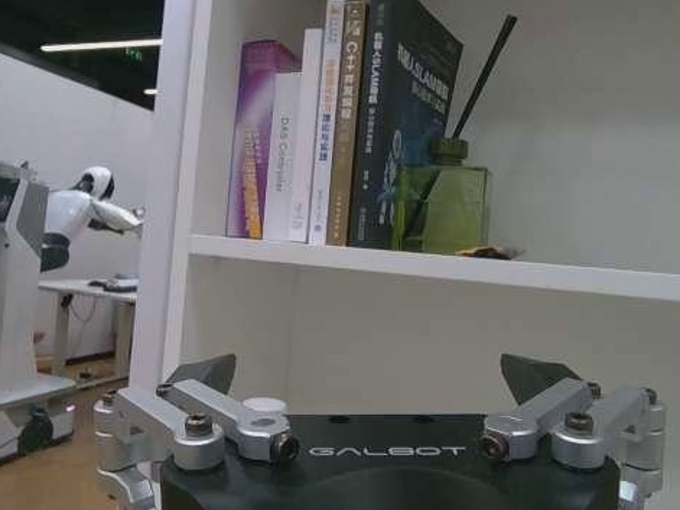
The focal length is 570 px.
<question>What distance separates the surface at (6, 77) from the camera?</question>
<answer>~3.65 metres</answer>
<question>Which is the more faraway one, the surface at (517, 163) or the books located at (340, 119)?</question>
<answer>The surface at (517, 163)</answer>
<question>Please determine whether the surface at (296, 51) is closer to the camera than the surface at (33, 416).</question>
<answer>Yep</answer>
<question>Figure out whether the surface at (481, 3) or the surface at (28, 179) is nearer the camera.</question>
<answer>The surface at (481, 3)</answer>
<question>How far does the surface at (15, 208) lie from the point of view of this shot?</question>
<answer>~2.43 metres</answer>
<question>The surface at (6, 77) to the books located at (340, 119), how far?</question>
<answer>~3.96 metres</answer>
